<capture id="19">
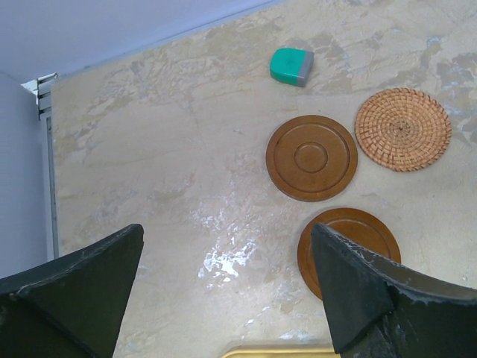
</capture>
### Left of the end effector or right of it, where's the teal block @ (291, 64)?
Right.

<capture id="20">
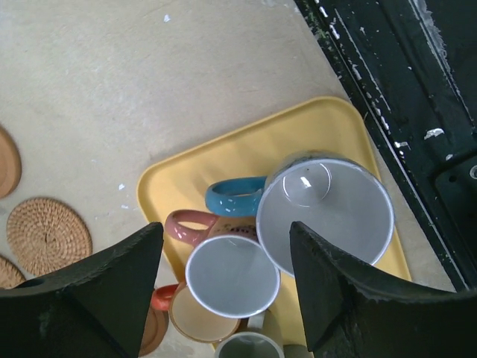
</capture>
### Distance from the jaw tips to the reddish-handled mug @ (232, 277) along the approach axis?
24 mm.

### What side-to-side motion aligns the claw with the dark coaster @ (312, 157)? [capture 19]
Right by 96 mm.

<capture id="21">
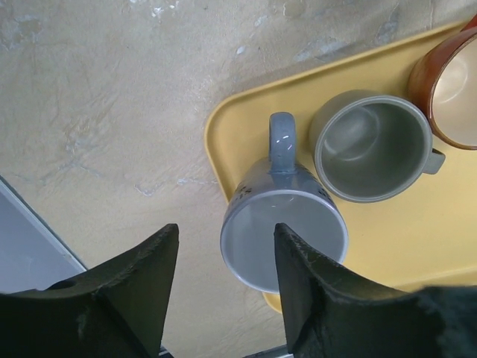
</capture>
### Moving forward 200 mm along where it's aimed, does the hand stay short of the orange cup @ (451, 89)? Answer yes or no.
No.

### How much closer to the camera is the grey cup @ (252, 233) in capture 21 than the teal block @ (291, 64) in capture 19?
217 mm.

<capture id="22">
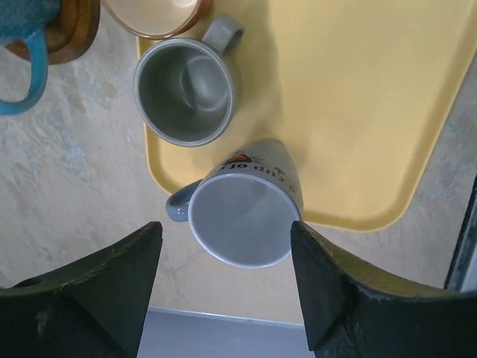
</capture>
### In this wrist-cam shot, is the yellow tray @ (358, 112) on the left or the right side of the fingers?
Right.

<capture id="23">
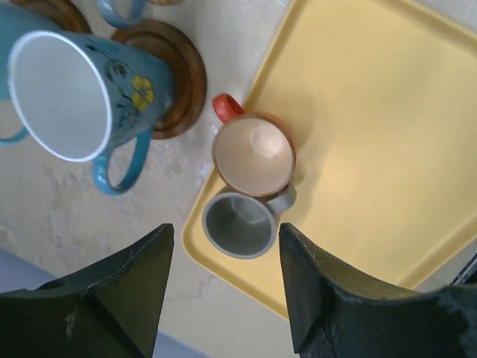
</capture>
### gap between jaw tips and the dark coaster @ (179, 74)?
172 mm.

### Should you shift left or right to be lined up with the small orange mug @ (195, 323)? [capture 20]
Left.

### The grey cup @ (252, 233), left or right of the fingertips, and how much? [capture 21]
Right by 14 mm.

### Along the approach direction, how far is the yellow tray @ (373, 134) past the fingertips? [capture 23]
106 mm.

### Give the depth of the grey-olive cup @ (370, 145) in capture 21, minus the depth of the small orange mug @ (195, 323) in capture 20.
-55 mm.

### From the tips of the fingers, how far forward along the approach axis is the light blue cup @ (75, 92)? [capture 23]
126 mm.

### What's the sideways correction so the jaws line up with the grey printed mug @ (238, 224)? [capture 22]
Right by 6 mm.

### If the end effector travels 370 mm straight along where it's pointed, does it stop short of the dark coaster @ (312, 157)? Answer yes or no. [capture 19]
No.

